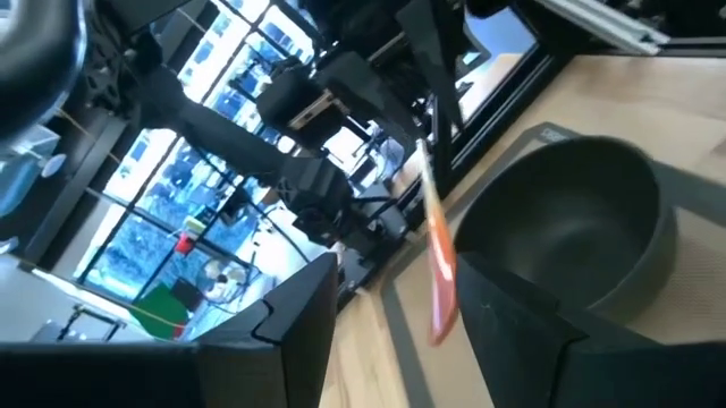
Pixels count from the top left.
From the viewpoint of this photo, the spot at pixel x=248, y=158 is 46.8 centimetres away.
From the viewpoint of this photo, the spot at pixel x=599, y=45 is 42.3 centimetres away.
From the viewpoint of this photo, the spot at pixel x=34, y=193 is 411.8 centimetres away.
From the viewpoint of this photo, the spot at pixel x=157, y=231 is 443.7 centimetres away.
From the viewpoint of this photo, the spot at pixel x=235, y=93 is 387.6 centimetres away.
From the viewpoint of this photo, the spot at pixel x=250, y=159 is 46.9 centimetres away.
